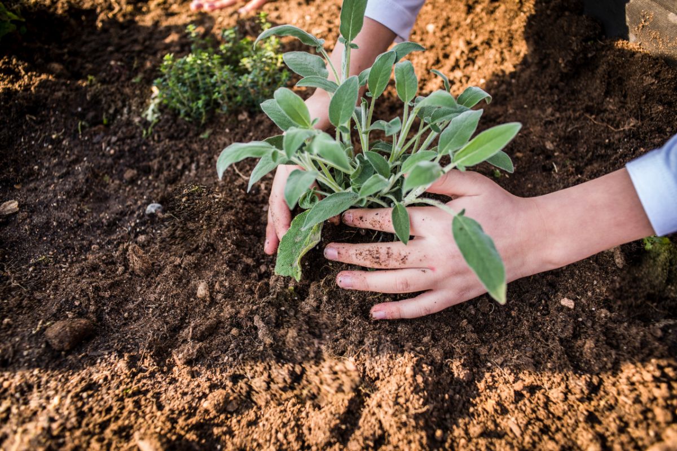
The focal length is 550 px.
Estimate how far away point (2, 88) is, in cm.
57.4
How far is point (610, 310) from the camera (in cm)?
42.6
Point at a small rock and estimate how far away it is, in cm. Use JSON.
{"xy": [68, 333], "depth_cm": 40.2}
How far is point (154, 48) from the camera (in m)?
0.667
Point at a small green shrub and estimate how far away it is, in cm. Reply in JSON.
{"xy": [220, 75], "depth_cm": 57.5}
